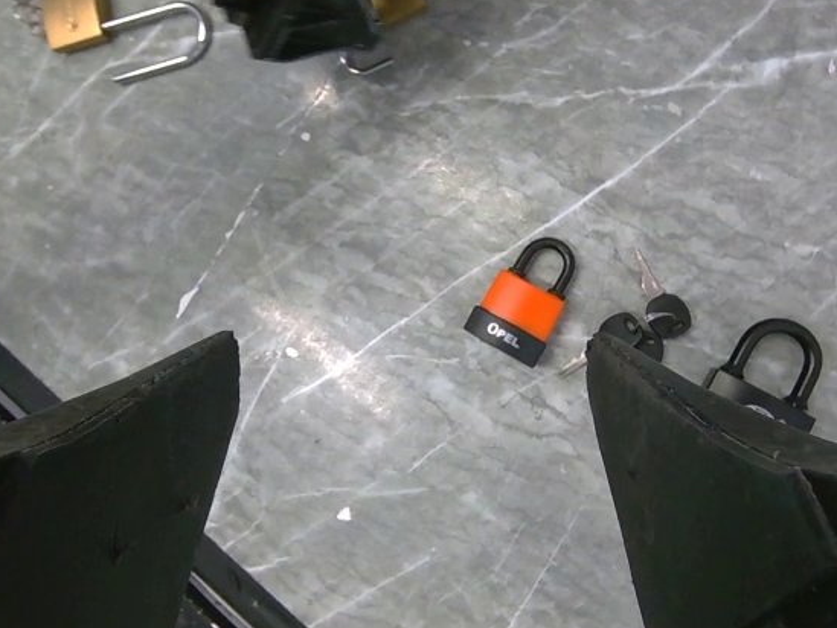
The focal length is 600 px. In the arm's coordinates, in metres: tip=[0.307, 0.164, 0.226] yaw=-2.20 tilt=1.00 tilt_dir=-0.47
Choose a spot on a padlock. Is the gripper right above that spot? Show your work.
Padlock: at (519, 313)
Where the gripper would land: (509, 342)
Error right in the picture: about 0.005 m
Error up in the picture: about 0.016 m
Picture right, in the arm's axes = (cos(yaw), sin(yaw)) = (cos(-2.20), sin(-2.20)) = (-0.589, -0.808)
Picture up, in the arm's axes = (-sin(yaw), cos(yaw)) = (0.808, -0.589)
Move = error right * picture right + error up * picture up = 0.005 * (-0.589, -0.808) + 0.016 * (0.808, -0.589) = (0.010, -0.013) m
Target = tip + move = (0.307, 0.164) + (0.010, -0.013) = (0.317, 0.151) m
Length of the move = sqrt(0.010^2 + (-0.013)^2) = 0.016 m
Lined up (within 0.02 m)? 0.016 < 0.02, so yes
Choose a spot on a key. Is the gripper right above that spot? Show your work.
Key: at (668, 313)
Where the gripper would land: (509, 342)
Error right in the picture: about 0.086 m
Error up in the picture: about 0.017 m
Picture right, in the arm's axes = (cos(yaw), sin(yaw)) = (cos(-2.20), sin(-2.20)) = (-0.589, -0.808)
Picture up, in the arm's axes = (-sin(yaw), cos(yaw)) = (0.808, -0.589)
Move = error right * picture right + error up * picture up = 0.086 * (-0.589, -0.808) + 0.017 * (0.808, -0.589) = (-0.037, -0.080) m
Target = tip + move = (0.307, 0.164) + (-0.037, -0.080) = (0.270, 0.084) m
Length of the move = sqrt((-0.037)^2 + (-0.080)^2) = 0.088 m
Lined up (within 0.02 m)? 0.088 >= 0.02, so no
